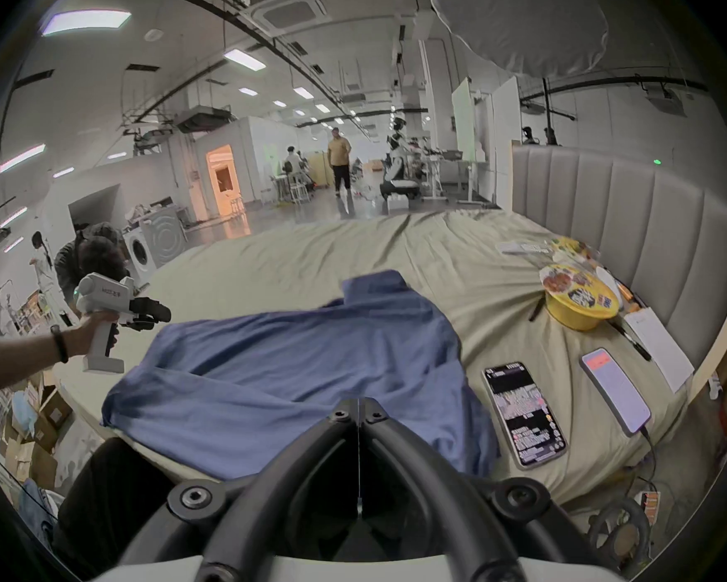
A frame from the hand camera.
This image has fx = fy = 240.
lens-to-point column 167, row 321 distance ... 403 mm
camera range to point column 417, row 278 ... 533 mm
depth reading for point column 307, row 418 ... 260 mm
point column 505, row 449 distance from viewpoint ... 193 mm
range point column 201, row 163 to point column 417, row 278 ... 8294 mm
